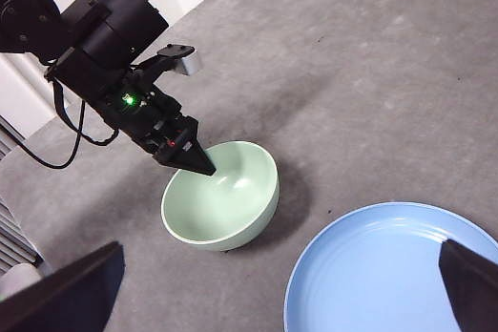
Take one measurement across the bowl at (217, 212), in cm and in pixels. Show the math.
True span ≈ 13.4 cm
Opposite edges: (174, 235), (273, 161)
Apparent span = √((273 - 174)² + (235 - 161)²) = 124 px
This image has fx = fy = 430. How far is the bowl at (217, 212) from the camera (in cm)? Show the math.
Distance = focal length · true span / apparent span = 430 · 13.4 / 124 = 46.5 cm
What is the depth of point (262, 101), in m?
0.63
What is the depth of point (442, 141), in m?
0.49
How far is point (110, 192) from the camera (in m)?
0.60
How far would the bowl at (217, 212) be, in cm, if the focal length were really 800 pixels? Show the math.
Distance = focal length · true span / apparent span = 800 · 13.4 / 124 = 86.5 cm
